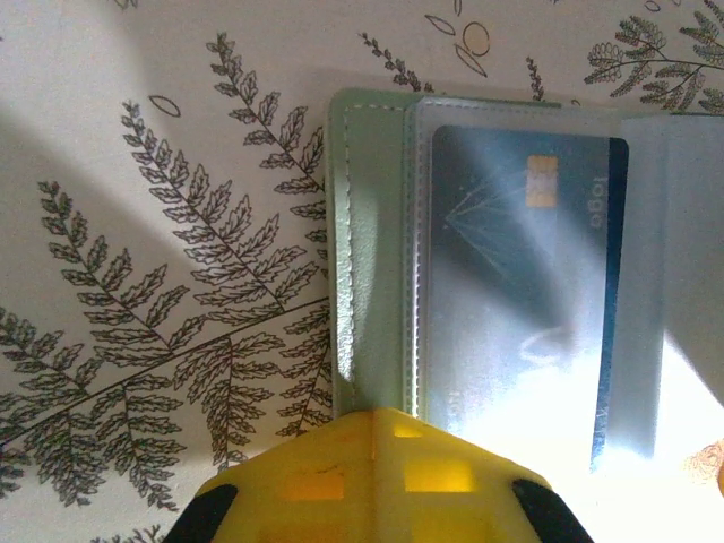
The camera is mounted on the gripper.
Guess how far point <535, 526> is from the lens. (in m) 0.053 m
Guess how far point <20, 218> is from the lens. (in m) 0.068 m
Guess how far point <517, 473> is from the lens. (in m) 0.065 m
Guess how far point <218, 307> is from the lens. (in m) 0.082 m
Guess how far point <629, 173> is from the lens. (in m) 0.107 m
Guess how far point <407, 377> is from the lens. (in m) 0.092 m
